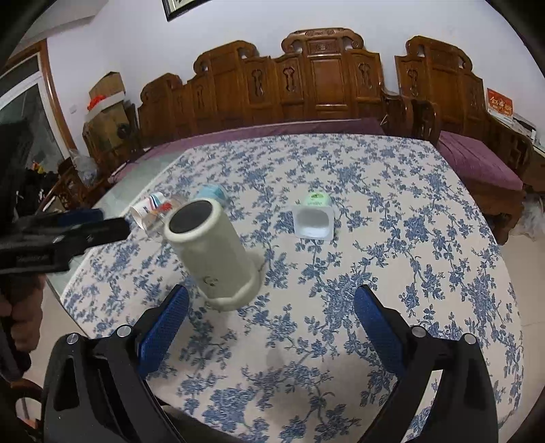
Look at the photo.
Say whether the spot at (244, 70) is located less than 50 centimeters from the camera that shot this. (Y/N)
N

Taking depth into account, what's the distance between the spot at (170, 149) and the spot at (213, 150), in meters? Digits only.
0.884

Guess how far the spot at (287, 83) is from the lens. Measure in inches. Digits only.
44.5

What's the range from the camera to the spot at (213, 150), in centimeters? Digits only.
75.9

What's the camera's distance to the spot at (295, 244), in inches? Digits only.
13.2

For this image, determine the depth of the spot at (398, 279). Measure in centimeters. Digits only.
25.0

